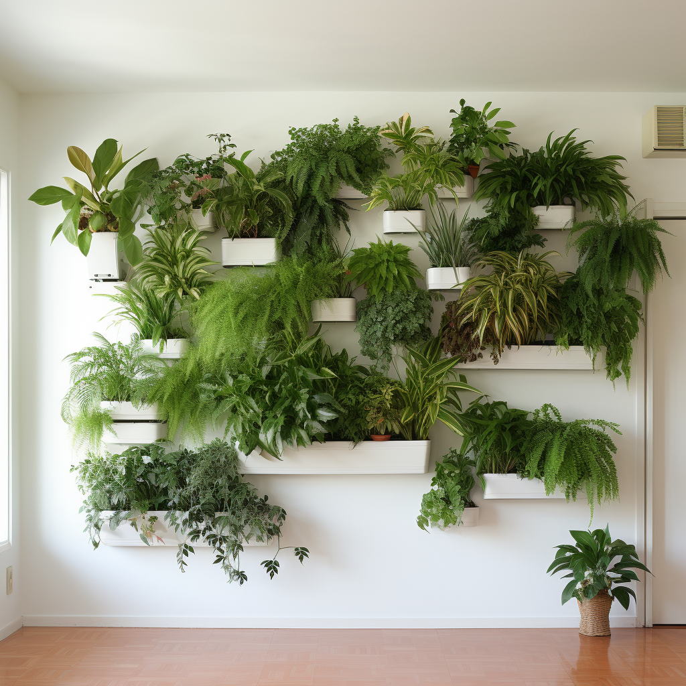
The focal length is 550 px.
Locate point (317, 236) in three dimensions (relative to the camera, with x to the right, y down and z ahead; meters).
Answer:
(-0.15, -0.62, 3.19)

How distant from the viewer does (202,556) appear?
3.23 meters

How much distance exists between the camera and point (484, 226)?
10.4ft

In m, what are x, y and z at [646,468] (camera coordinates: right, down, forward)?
(1.80, 0.75, 3.27)

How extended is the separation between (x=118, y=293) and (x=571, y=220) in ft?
8.93

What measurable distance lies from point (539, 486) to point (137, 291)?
2568 mm

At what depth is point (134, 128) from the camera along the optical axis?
133 inches

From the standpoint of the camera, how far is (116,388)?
10.2 feet

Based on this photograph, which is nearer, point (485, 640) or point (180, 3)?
point (180, 3)

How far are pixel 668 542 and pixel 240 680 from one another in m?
2.55

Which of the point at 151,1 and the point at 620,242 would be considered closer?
the point at 151,1

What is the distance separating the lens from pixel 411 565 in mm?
3240

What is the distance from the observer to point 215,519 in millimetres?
3061

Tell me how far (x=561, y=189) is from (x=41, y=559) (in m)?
3.76

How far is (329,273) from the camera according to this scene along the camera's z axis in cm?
312

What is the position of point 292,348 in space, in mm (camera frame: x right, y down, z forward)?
(-287, 32, 3123)

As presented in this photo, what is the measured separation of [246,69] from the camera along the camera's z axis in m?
3.09

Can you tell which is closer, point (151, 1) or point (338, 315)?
point (151, 1)

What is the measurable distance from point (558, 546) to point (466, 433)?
85cm

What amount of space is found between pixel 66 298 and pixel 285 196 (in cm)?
149

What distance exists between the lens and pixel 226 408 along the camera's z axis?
2996 mm
